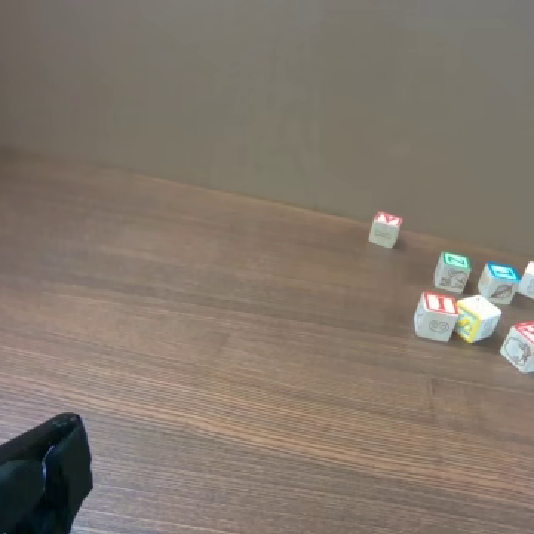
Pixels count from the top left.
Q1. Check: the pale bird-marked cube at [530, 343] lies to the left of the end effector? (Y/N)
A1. N.

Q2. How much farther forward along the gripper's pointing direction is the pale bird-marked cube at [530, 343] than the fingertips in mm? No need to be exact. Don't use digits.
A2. Two hundred sixty-eight millimetres.

